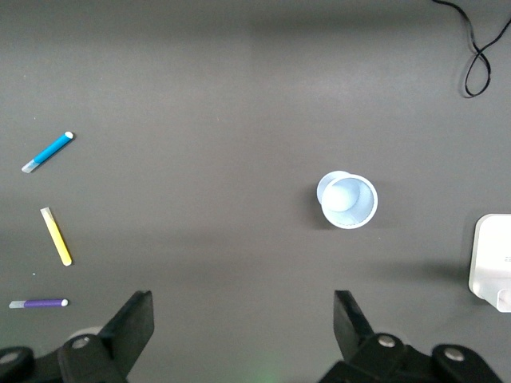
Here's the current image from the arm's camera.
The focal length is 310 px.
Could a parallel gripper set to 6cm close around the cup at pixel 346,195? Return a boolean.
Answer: False
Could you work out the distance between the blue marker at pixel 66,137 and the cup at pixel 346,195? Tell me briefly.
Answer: Around 56.6cm, point to point.
